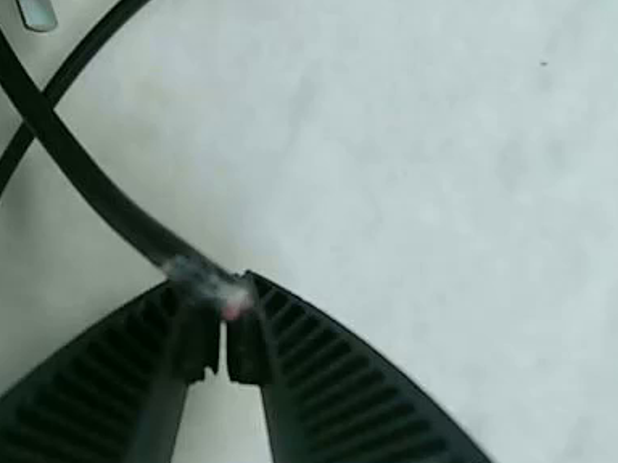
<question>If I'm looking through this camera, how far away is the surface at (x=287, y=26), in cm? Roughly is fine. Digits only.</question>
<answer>14</answer>
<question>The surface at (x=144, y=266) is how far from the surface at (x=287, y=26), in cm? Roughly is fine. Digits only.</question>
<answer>5</answer>
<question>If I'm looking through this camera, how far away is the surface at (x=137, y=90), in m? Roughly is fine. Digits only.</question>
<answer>0.14</answer>
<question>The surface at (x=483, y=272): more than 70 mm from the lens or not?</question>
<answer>yes</answer>
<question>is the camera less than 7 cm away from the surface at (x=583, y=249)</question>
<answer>no</answer>
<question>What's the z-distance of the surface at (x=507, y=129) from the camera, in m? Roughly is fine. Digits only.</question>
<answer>0.15</answer>
